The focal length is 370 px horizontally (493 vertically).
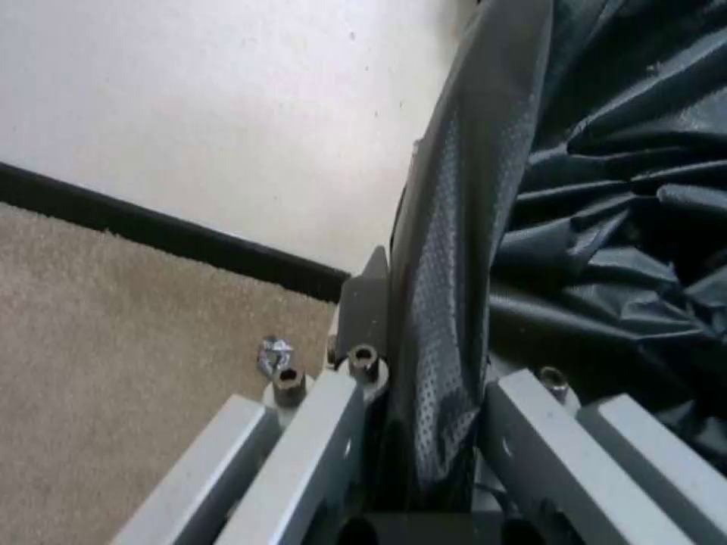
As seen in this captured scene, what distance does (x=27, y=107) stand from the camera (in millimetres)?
452

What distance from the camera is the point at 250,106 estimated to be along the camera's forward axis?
452mm

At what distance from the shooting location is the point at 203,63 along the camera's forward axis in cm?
42.2

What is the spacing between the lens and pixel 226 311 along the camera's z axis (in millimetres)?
566

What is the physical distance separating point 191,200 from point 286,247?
5.76 inches

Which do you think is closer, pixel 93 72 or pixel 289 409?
pixel 289 409

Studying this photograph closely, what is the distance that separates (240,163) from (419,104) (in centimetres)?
24.3

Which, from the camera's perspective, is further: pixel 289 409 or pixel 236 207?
pixel 236 207

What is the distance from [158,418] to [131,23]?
1.127ft

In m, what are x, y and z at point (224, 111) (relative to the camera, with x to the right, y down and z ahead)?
(-0.172, -0.152, 0.456)

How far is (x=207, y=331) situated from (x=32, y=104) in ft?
0.973

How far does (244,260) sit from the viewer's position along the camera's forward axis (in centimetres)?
59.7

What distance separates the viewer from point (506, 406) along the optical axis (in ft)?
0.293

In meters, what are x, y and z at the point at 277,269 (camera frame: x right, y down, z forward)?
(-0.141, -0.007, 0.609)

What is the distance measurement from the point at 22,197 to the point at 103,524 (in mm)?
374

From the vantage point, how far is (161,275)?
0.558 meters

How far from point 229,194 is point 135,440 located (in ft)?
0.866

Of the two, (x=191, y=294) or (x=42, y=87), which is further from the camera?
(x=191, y=294)

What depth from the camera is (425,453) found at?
9.1 cm

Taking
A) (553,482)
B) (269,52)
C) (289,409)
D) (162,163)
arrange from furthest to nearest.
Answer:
(162,163) > (269,52) > (289,409) > (553,482)

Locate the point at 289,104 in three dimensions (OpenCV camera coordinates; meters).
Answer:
(-0.090, -0.157, 0.451)

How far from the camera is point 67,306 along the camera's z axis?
0.489 m

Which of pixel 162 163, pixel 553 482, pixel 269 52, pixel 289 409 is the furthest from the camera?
pixel 162 163
